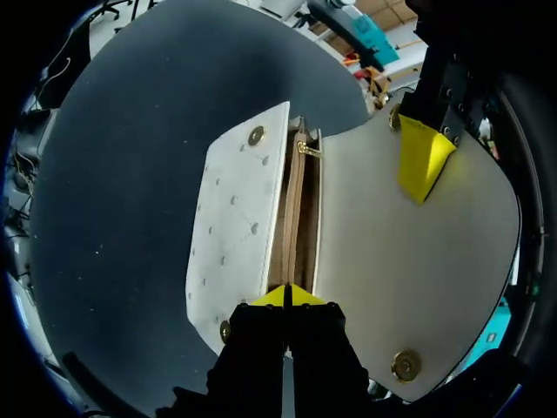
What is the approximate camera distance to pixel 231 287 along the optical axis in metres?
0.12

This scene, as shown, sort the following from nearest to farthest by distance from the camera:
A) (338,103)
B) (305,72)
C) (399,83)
(305,72) < (338,103) < (399,83)

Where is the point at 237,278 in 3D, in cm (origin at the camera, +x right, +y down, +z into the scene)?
(-3.6, 4.3, 11.9)

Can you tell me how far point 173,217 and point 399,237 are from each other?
0.703ft

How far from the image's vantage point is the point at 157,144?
6.61 inches

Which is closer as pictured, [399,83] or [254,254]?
[254,254]

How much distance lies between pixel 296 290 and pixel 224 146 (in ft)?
0.52

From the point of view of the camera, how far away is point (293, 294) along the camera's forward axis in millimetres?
95

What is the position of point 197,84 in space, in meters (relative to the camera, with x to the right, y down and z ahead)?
(-0.133, -0.191, 0.192)

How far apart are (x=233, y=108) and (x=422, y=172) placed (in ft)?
0.84

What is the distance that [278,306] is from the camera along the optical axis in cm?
7.9

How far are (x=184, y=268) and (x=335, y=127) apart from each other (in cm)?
39.5

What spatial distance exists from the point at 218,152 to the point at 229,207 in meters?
0.08

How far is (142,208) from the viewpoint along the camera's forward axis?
15.8cm

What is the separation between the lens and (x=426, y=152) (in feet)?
0.20

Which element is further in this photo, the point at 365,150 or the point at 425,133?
the point at 365,150

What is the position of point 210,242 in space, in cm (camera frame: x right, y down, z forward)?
(-7.1, 2.4, 15.5)

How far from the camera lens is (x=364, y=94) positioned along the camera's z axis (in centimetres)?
51.5

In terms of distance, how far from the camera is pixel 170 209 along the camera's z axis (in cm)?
17.9

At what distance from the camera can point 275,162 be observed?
0.391 ft

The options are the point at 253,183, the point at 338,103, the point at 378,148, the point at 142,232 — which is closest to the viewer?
the point at 378,148

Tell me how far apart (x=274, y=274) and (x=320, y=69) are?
0.51 meters
